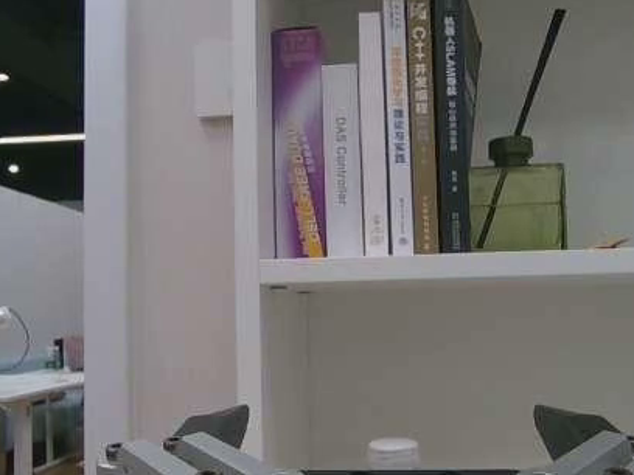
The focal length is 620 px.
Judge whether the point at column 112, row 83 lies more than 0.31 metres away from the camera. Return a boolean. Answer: True
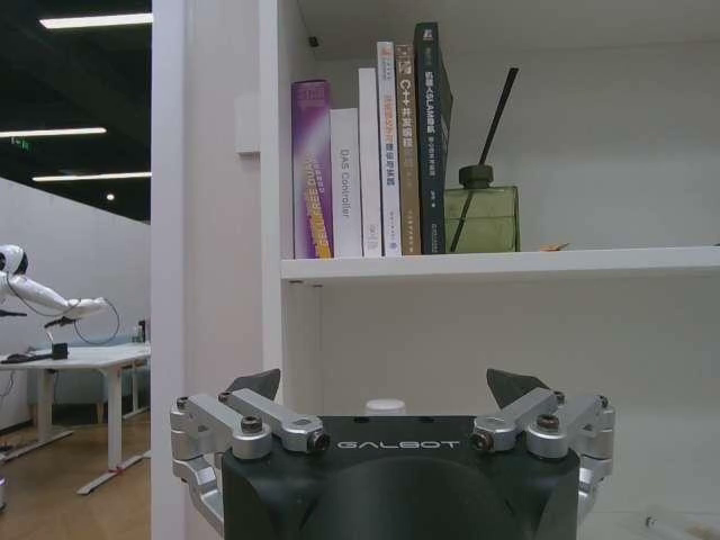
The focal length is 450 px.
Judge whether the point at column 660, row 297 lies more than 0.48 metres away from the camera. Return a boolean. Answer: True
